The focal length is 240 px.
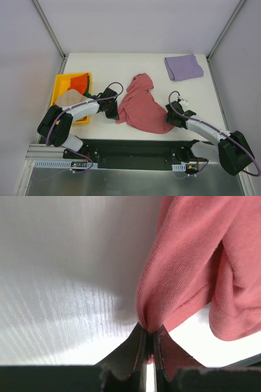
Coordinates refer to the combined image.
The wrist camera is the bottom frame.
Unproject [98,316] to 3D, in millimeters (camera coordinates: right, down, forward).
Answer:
(-21, 14, 153)

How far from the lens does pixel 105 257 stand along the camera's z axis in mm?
129

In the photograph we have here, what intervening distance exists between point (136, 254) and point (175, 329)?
0.081 metres

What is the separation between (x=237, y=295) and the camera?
173 millimetres

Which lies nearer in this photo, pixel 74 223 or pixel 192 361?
pixel 192 361

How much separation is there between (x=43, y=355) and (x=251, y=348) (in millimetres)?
218

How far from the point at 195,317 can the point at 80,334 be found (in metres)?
0.091

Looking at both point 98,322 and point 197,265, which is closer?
point 197,265

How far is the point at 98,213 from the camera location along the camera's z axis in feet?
0.371

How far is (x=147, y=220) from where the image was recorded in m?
0.123

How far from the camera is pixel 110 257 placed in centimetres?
13.0

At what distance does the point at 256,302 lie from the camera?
0.194m

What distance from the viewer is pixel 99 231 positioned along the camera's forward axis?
0.119 meters

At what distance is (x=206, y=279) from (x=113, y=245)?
71 millimetres

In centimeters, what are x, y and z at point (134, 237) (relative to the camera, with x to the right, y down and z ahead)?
(0.2, -3.0, 12.7)

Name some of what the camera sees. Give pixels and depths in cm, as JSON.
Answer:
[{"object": "pinched cloth", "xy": [166, 287], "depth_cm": 13.2}]

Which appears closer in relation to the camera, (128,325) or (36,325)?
(36,325)

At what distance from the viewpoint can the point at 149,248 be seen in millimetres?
134
